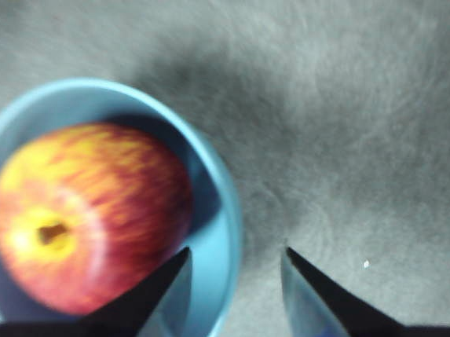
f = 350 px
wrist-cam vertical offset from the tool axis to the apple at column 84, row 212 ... Up: 0.8 in
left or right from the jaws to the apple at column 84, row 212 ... Left
